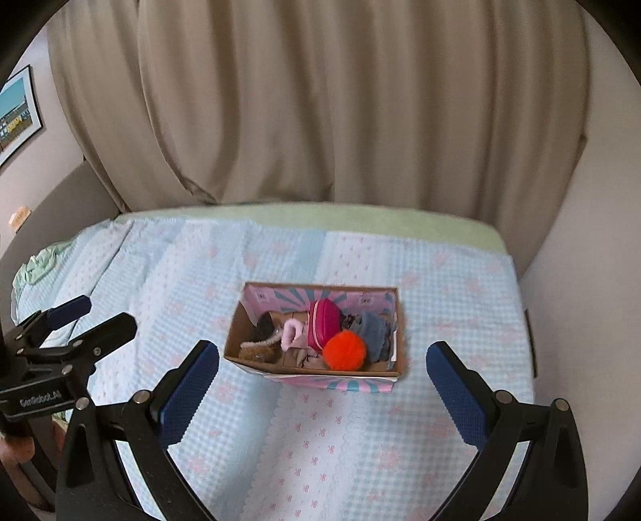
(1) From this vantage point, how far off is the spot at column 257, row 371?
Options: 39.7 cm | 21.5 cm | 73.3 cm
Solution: 39.7 cm
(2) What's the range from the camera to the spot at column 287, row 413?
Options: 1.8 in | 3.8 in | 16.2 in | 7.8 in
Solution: 16.2 in
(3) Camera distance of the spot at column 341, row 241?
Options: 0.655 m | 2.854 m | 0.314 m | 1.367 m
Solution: 0.655 m
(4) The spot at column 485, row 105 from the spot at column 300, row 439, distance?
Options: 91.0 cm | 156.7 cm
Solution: 91.0 cm
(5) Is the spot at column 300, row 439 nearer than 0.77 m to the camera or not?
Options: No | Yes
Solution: Yes
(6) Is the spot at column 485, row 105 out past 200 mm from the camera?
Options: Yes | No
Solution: Yes
